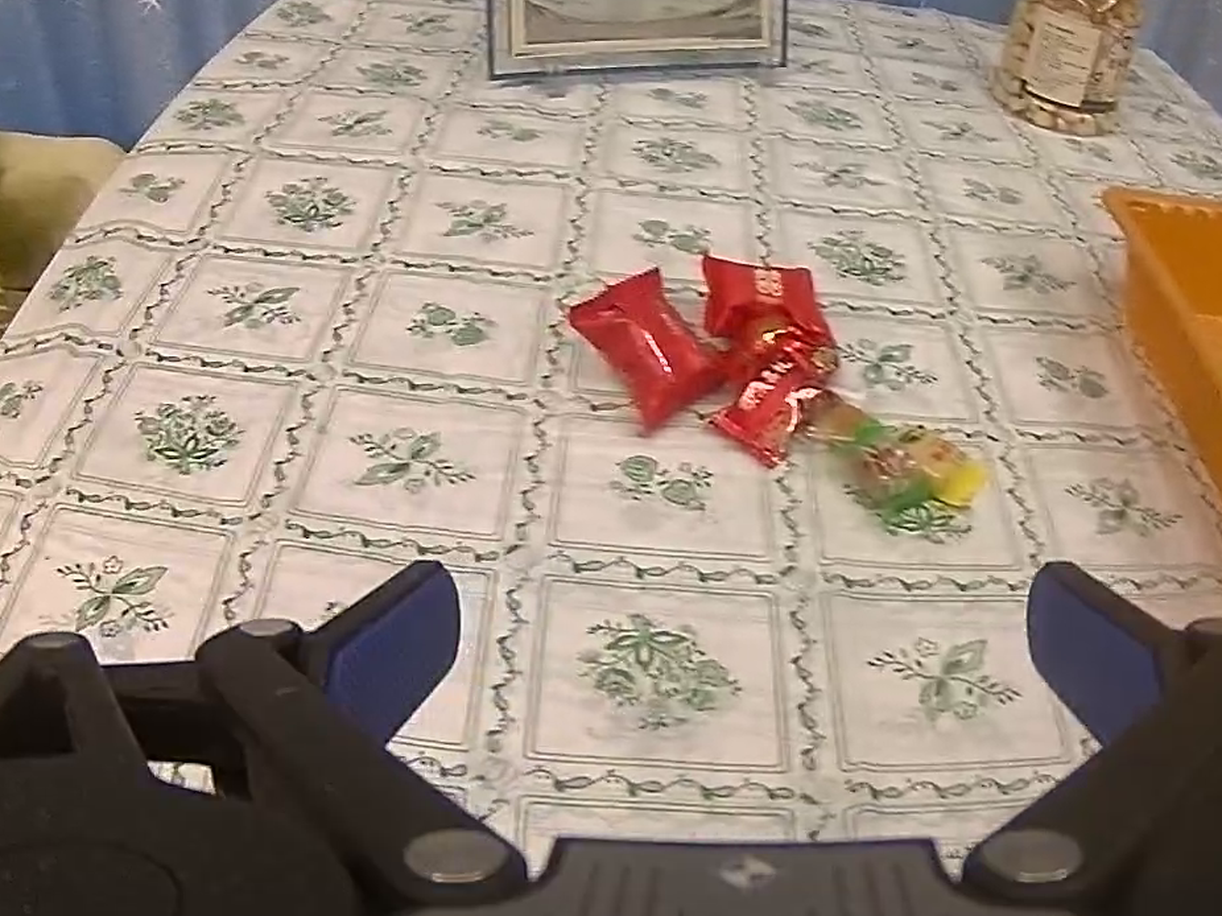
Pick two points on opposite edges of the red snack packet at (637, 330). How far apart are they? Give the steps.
True size ≈ 6.1 cm
Edges: (607, 288), (688, 402)
Apparent size = √((688 - 607)² + (402 - 288)²) = 140 px
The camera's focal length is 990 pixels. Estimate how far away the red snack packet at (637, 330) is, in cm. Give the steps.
Depth = focal length · true size / apparent size = 990 · 6.1 / 140 = 43.1 cm
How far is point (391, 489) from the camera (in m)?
0.364
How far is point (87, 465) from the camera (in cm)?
33.9
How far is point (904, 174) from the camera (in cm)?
61.6
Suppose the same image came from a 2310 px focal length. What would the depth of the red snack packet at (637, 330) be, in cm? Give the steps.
Depth = focal length · true size / apparent size = 2310 · 6.1 / 140 = 100.7 cm
